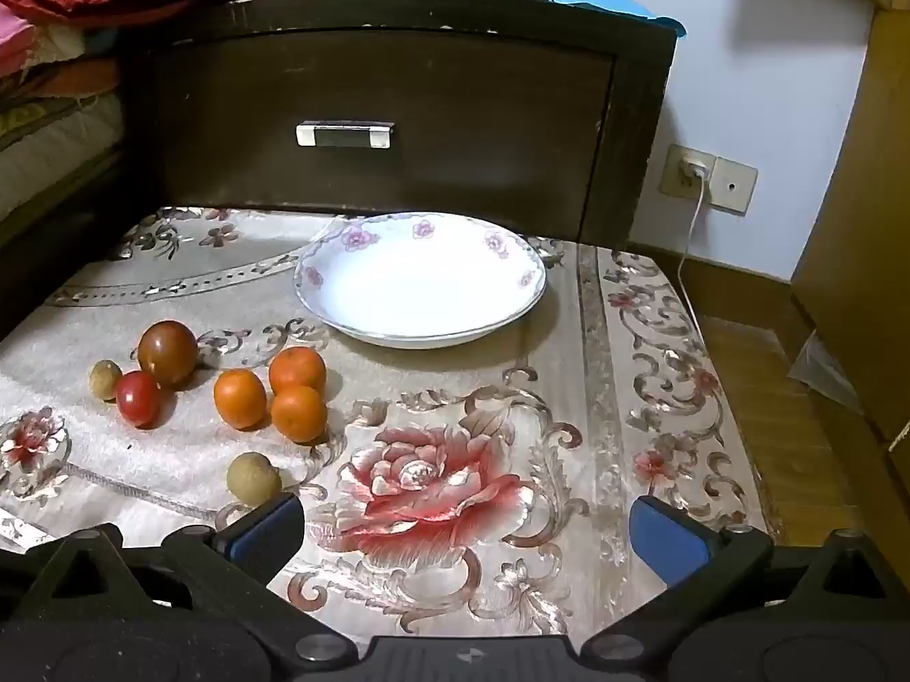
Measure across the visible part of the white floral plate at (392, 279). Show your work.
Real size ≈ 17.8 cm
Opposite edges: (295, 281), (545, 281)
Apparent size = 545 − 295 = 250 px
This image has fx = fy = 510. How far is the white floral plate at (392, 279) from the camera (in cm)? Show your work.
Depth = focal length × real size / apparent size = 510 × 17.8 / 250 = 36.3 cm
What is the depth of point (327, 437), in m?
0.274
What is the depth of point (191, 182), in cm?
45.8
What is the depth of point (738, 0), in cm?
54.6
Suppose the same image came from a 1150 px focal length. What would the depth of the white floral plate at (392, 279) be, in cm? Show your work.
Depth = focal length × real size / apparent size = 1150 × 17.8 / 250 = 81.9 cm
